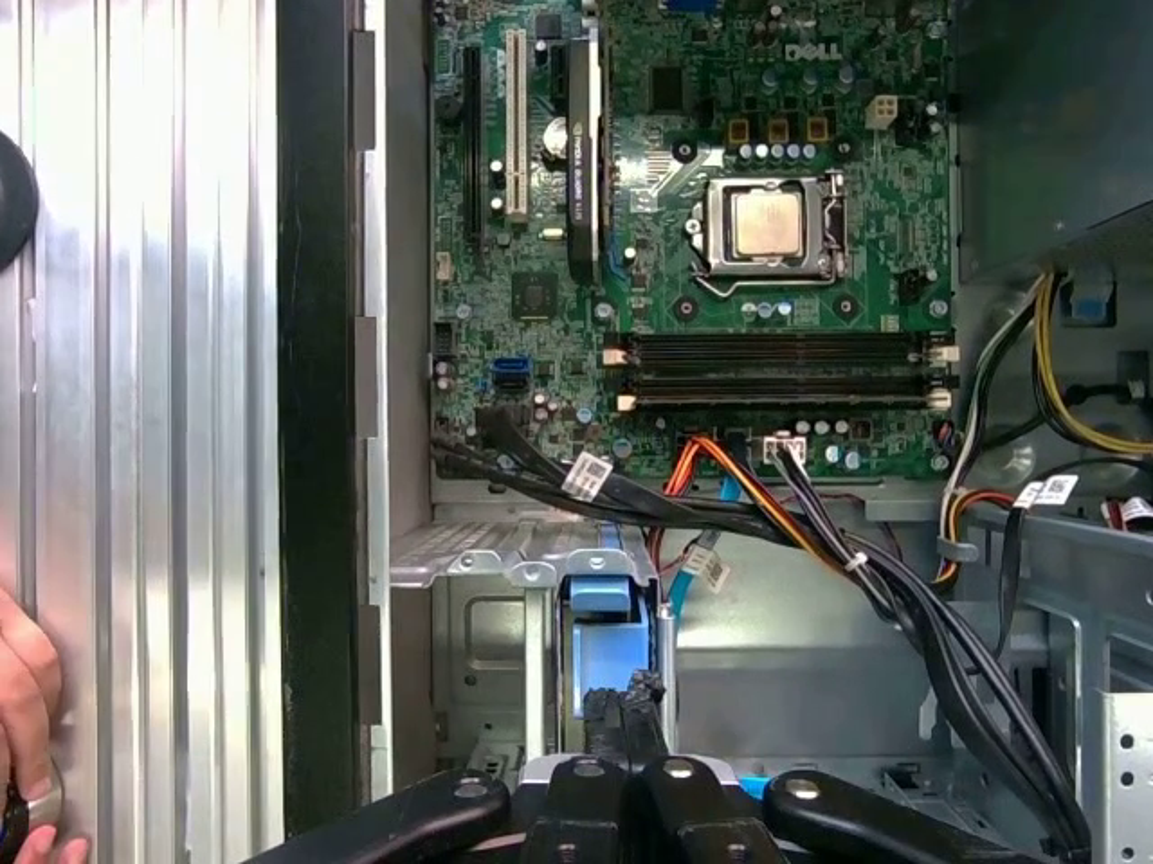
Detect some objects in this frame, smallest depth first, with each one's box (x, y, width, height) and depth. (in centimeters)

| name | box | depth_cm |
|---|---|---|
| blue plastic drive bracket | [569, 576, 63, 40] | 19.1 |
| blue plastic drive bracket | [571, 603, 79, 115] | 19.7 |
| black cable bundle | [432, 414, 660, 450] | 24.7 |
| black RAM module | [616, 374, 341, 38] | 32.6 |
| black RAM module | [605, 331, 346, 43] | 32.7 |
| silver CPU processor | [686, 171, 161, 113] | 32.9 |
| green computer motherboard | [432, 0, 523, 479] | 33.4 |
| corrugated silver metal panel | [0, 0, 283, 862] | 35.9 |

